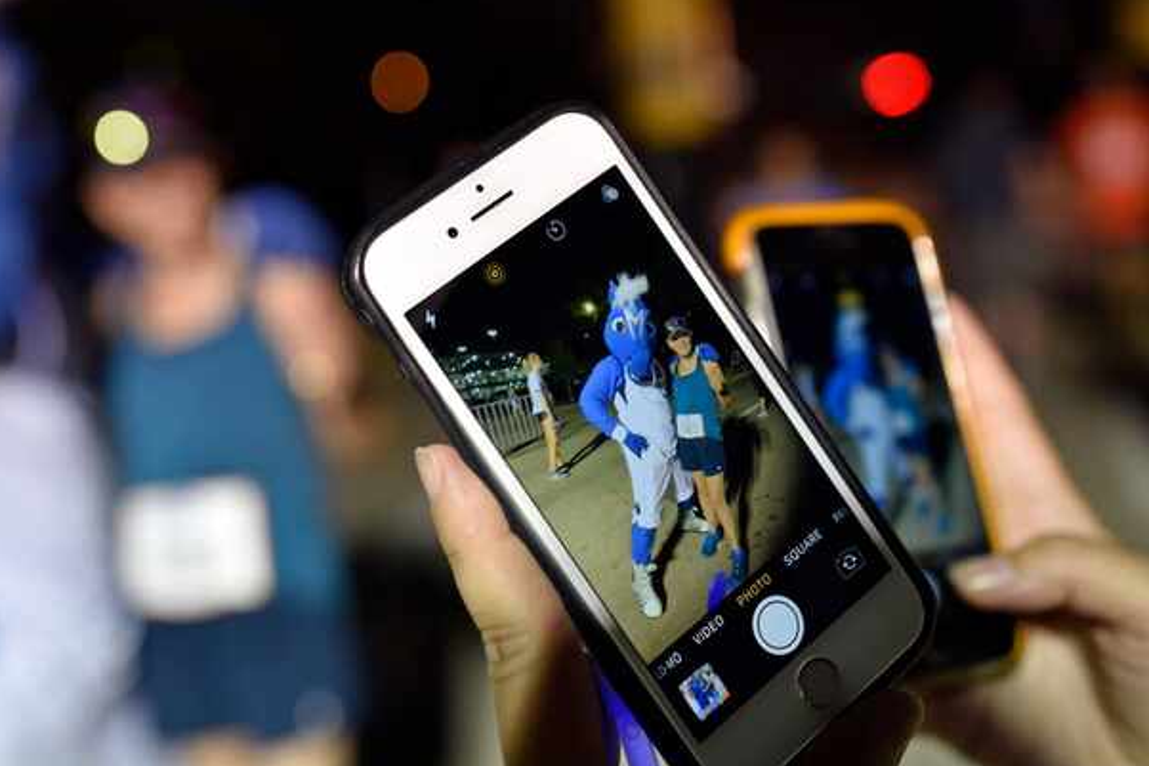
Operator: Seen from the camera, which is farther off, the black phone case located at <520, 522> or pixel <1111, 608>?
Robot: pixel <1111, 608>
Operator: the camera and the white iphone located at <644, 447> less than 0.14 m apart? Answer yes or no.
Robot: no
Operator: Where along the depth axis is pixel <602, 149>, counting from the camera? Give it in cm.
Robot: 38 cm
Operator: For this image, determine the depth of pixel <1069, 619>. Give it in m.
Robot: 0.44 m
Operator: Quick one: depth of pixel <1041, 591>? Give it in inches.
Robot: 17 in
